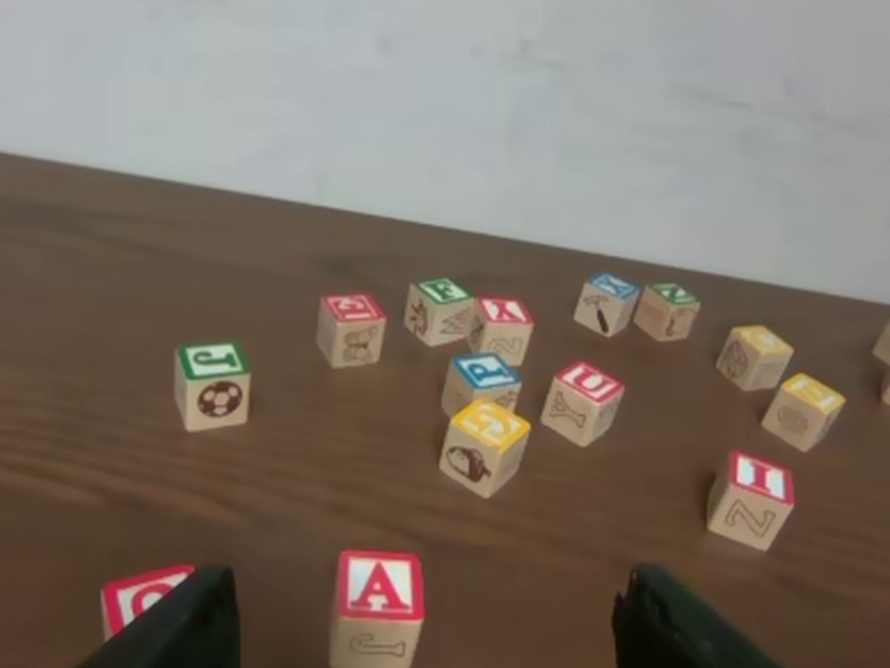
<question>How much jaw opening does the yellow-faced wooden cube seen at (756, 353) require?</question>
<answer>Roughly 3.8cm</answer>
